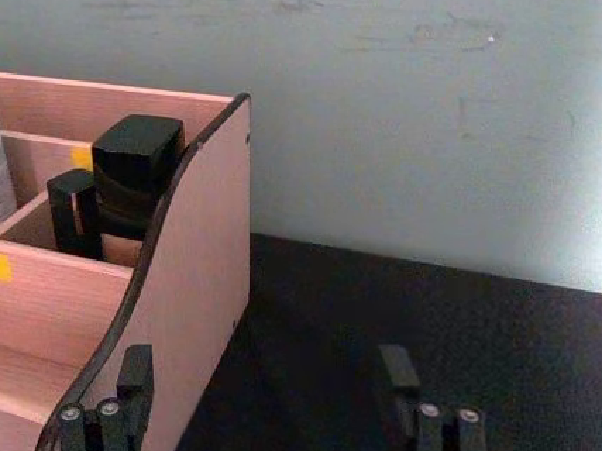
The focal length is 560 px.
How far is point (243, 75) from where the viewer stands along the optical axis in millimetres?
377

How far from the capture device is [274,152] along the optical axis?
403 millimetres

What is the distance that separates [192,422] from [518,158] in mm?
254

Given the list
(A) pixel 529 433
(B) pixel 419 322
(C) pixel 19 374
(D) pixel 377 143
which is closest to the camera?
(C) pixel 19 374

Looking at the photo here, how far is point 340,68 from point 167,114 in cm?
12.7

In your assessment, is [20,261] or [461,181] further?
[461,181]

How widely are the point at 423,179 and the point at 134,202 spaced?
8.93 inches

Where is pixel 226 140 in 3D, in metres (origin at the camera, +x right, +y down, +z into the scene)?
(-0.037, -0.042, 0.267)

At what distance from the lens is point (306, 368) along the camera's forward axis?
318mm

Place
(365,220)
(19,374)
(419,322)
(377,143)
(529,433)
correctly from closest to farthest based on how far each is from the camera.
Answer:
(19,374)
(529,433)
(419,322)
(377,143)
(365,220)

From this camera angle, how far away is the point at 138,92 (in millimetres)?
291

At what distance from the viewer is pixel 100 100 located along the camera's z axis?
0.980ft

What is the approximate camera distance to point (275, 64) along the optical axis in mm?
368

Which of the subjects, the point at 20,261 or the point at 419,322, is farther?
the point at 419,322

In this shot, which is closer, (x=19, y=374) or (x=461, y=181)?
(x=19, y=374)

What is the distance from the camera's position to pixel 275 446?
0.907ft

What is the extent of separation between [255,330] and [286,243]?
94 millimetres

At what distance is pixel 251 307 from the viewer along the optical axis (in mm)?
357

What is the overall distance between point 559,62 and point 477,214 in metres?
0.111

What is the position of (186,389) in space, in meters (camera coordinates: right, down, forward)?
(-0.057, 0.081, 0.274)

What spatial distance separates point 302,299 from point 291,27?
176mm

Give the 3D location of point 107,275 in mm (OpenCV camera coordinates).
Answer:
(-75, 20, 210)

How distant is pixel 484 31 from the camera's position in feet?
1.089
